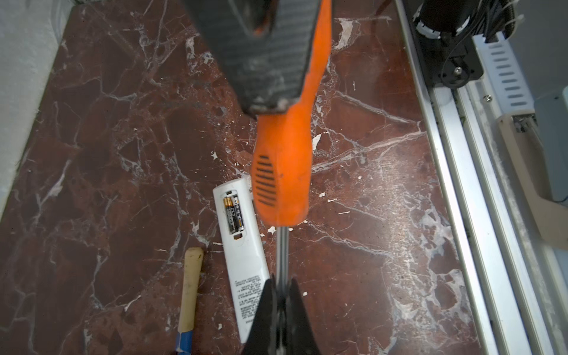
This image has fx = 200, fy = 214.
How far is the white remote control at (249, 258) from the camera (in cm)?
25.0
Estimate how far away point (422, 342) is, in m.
0.22
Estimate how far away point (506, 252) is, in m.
0.23
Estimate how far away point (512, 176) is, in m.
0.24
